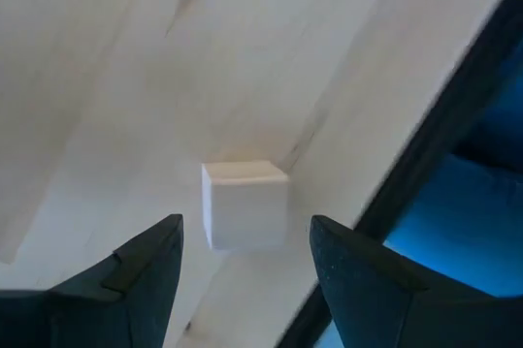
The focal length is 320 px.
Input: When the black rail at column 396, row 183 is spotted before the pale cube at column 245, row 205 during a straight side-to-side glance across the photo, toward which side, right or left, is the glance moving?
Output: left
Input: To make the black rail at column 396, row 183's bounding box enclose the pale cube at column 245, row 205 as well, do you extend it on the right or left side?
Output: left
